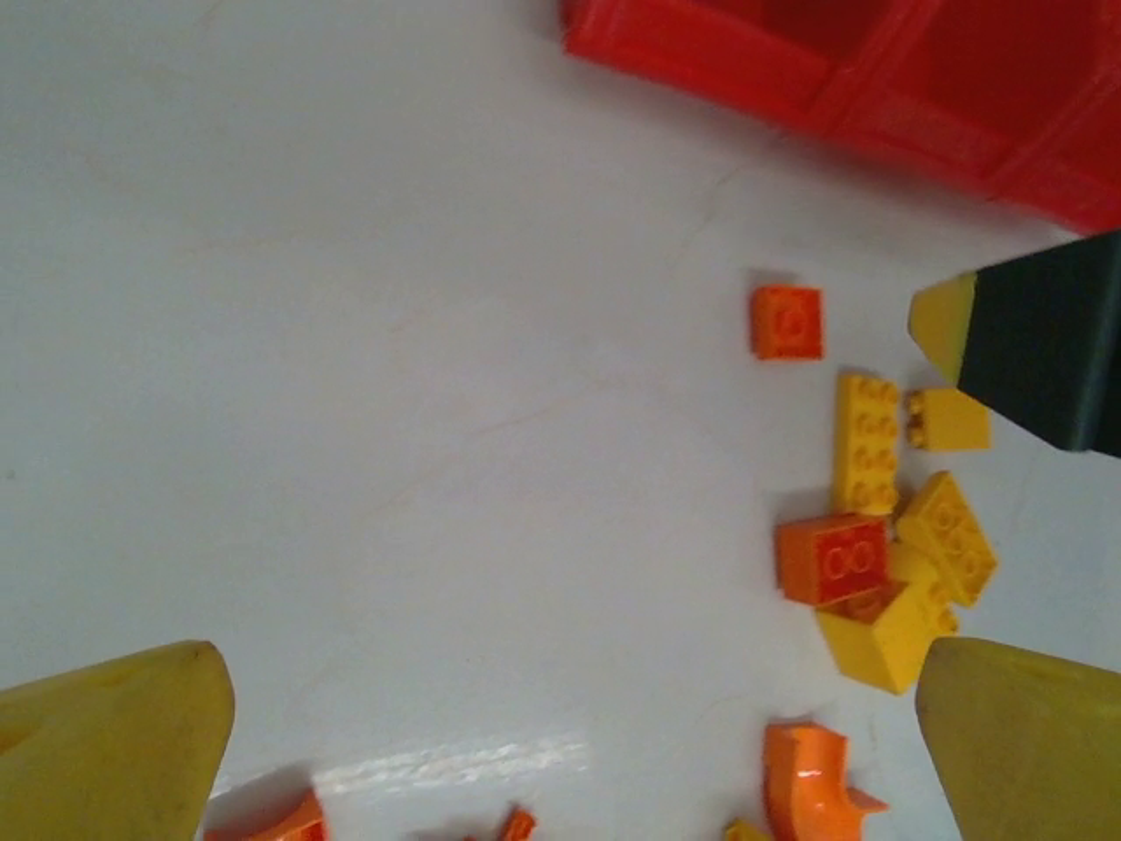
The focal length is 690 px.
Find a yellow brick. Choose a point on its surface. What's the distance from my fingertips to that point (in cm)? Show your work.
Where the fingertips would meet: pixel (572, 675), depth ≈ 9.4 cm
Yellow brick: pixel (862, 451), depth ≈ 31.5 cm
Forward = object depth − fingertip depth = 31.5 − 9.4 = 22.1 cm
Right of the fingertips ≈ 13.7 cm
Down from the fingertips ≈ -2.0 cm
Total distance = √(forward² + right² + down²) = √(22.1² + 13.7² + (-2.0)²) = 26.1 cm
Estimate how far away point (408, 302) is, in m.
0.23
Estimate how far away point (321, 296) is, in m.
0.21
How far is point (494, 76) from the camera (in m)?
0.24
